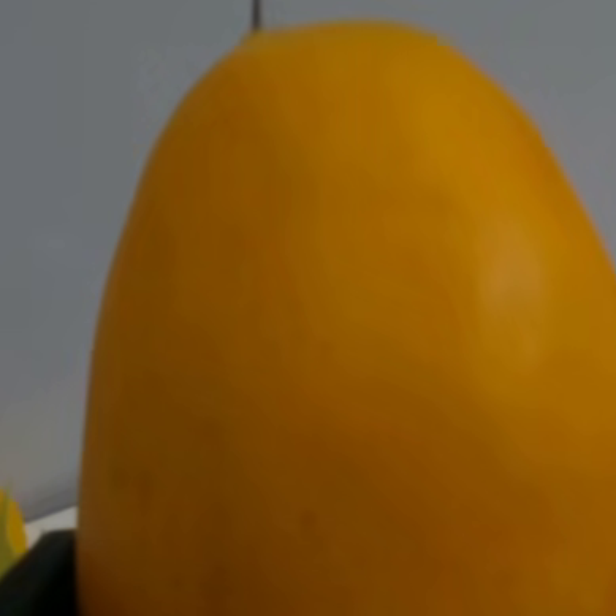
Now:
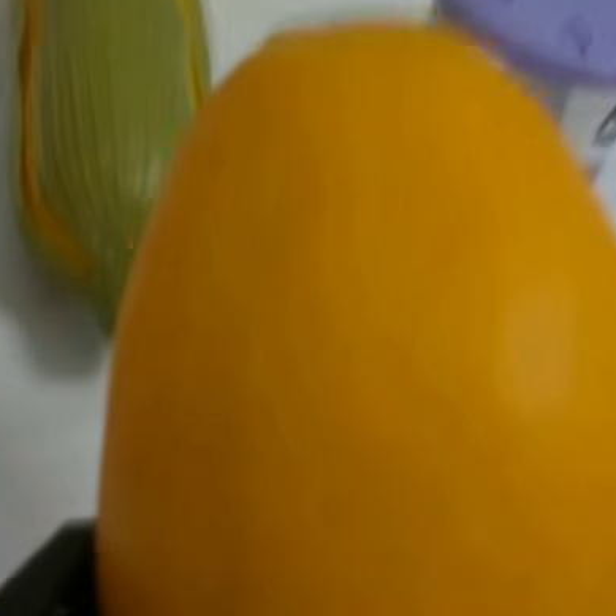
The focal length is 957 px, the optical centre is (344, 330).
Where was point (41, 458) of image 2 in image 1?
out of view
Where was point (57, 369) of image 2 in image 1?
out of view
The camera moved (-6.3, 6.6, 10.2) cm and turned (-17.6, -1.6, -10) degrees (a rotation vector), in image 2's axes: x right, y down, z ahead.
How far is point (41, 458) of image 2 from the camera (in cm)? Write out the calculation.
In image 1: out of view, so can't triangulate
Depth by eye ≈ 18.2 cm
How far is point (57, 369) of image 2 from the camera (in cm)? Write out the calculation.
In image 1: out of view, so can't triangulate
Depth by eye ≈ 19.5 cm
